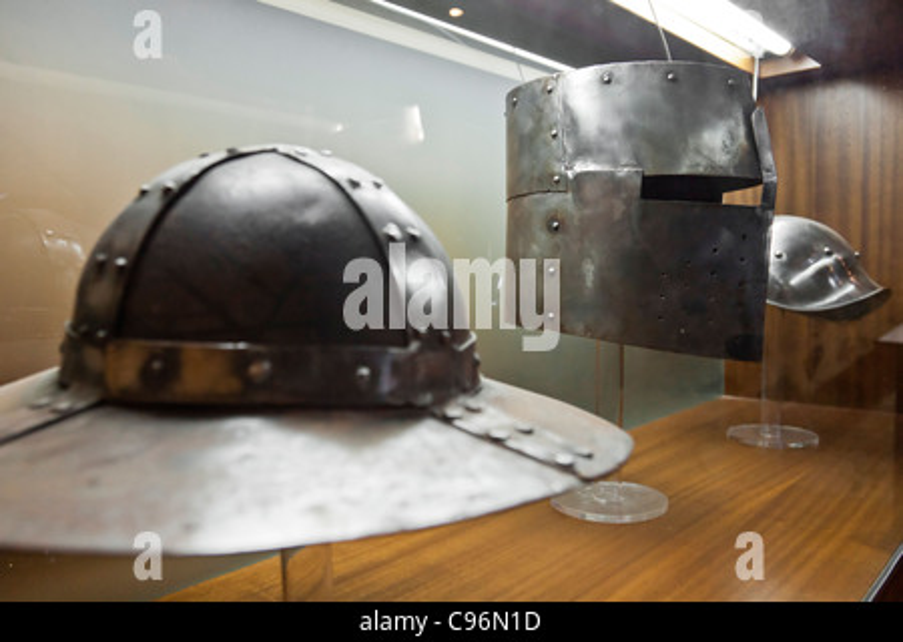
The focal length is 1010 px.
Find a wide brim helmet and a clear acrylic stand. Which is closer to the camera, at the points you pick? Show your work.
Wide brim helmet: at (819, 271), depth ≈ 122.9 cm
Clear acrylic stand: at (615, 490), depth ≈ 104.9 cm
Depths: 104.9 < 122.9
Closer to the camera: clear acrylic stand
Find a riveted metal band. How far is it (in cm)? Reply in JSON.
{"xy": [285, 372], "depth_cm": 57.4}
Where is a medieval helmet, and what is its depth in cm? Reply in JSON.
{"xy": [645, 203], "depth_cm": 90.0}
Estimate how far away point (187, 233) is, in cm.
58.8
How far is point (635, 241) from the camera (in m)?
0.905
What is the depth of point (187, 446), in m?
0.550
